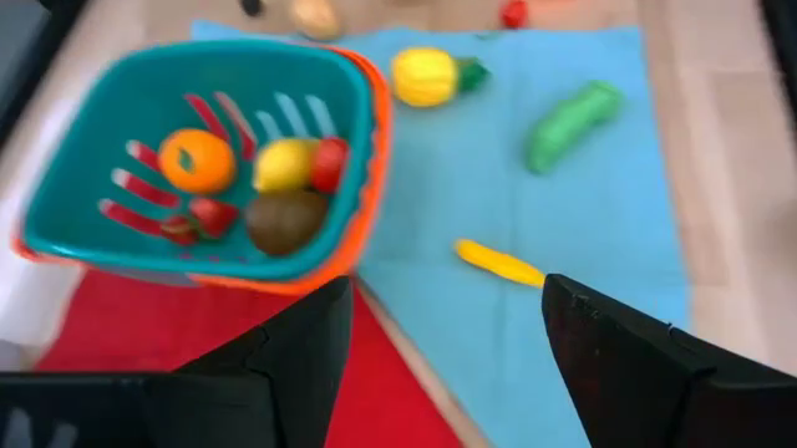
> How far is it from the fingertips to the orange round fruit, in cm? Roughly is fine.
roughly 27 cm
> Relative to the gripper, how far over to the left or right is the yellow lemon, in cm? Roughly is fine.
10 cm left.
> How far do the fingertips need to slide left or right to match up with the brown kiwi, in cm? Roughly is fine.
Roughly 9 cm left.
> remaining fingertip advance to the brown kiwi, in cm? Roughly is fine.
Looks like 17 cm.
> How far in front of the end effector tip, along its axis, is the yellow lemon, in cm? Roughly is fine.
Roughly 21 cm.
